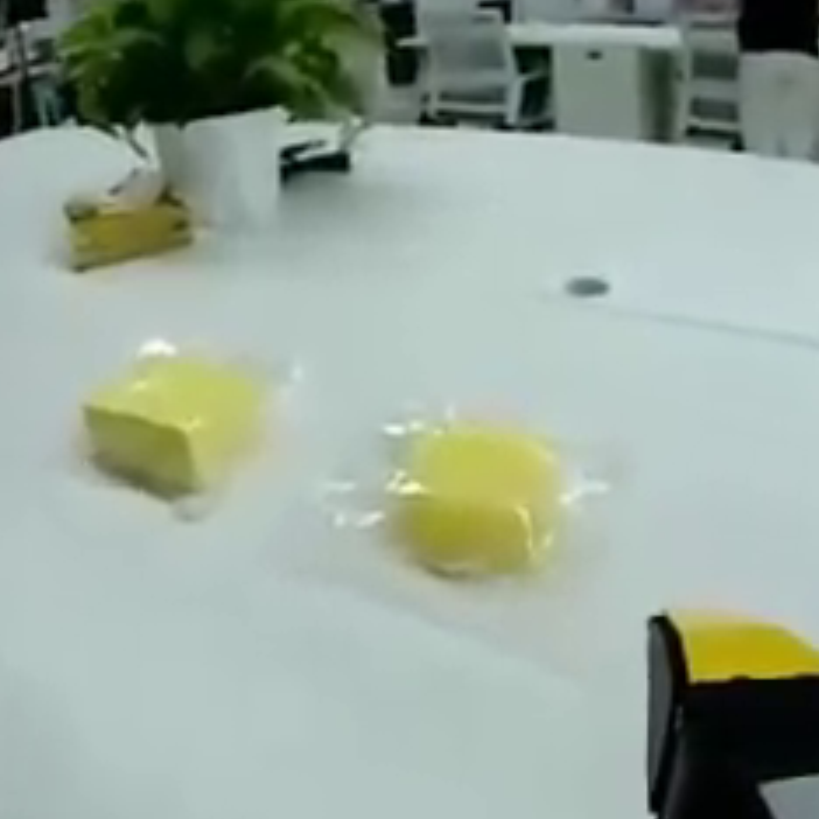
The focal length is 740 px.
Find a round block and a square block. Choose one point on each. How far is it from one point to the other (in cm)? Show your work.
Round block: pixel (477, 495), depth ≈ 31.6 cm
Square block: pixel (173, 418), depth ≈ 40.0 cm
Offset across the image ≈ 15.2 cm
Depth offset = 40.0 − 31.6 = 8.4 cm
Distance = √(offset across the image² + depth offset²) = √(15.2² + 8.4²) = 17.4 cm
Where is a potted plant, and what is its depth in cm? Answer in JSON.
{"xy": [222, 71], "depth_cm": 77.2}
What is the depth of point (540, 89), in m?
3.209
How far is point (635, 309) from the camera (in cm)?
54.2
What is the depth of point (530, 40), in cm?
310.8
